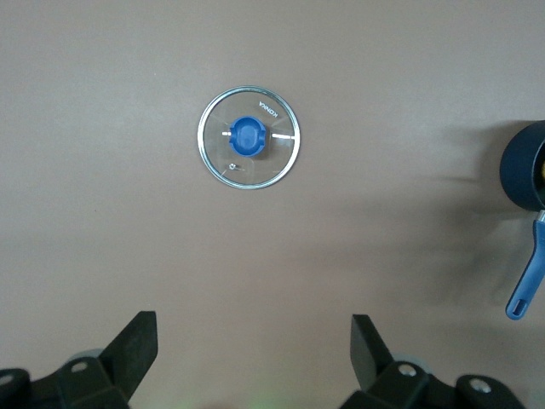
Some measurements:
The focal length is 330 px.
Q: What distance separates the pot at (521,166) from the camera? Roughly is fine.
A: Roughly 0.52 meters.
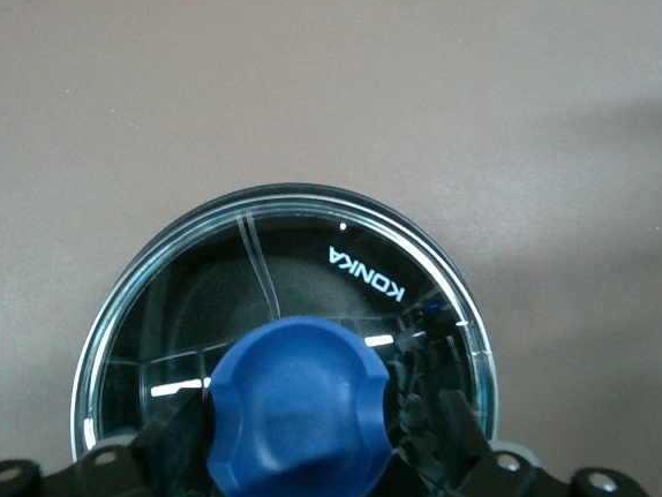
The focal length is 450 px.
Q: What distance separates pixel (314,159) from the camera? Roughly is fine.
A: Roughly 0.28 meters.
